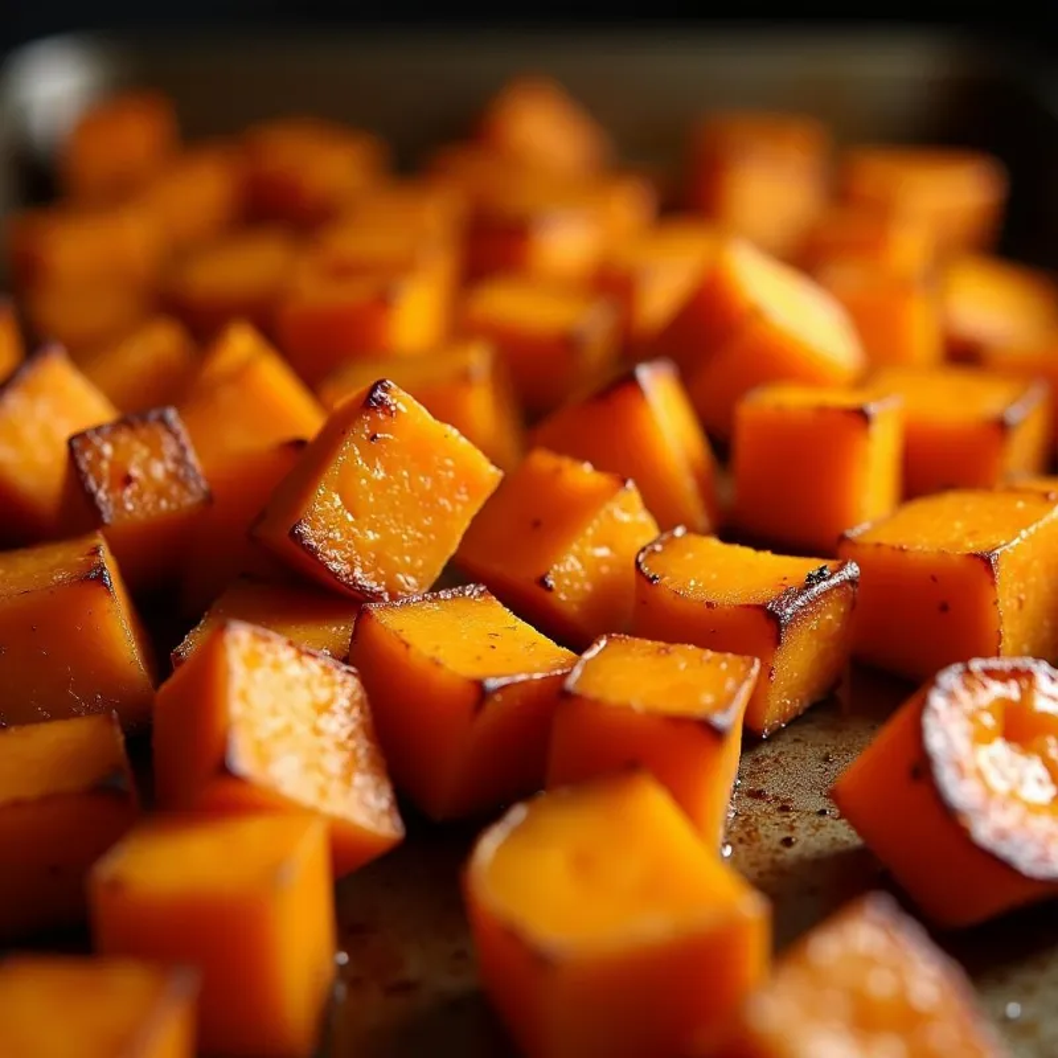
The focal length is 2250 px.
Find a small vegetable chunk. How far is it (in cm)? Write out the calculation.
Pixel: (275, 738)
Opposite edges: (175, 675), (402, 825)
Span in pixels = √((402 - 175)² + (825 - 675)²) = 272 px
True span ≈ 2.7 cm
Depth = focal length · true span / span in pixels = 2250 · 2.7 / 272 = 22.3 cm
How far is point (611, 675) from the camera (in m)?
0.229
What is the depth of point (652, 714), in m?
0.222
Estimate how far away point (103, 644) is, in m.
0.246
